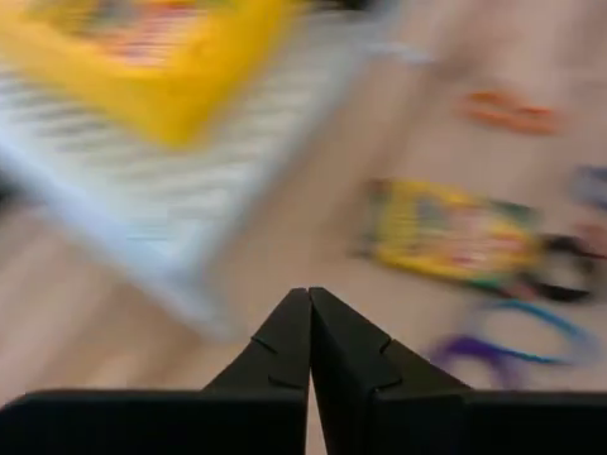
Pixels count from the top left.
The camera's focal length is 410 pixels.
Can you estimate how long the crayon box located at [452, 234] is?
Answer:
11.9 cm
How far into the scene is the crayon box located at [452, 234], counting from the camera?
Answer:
29.1 cm
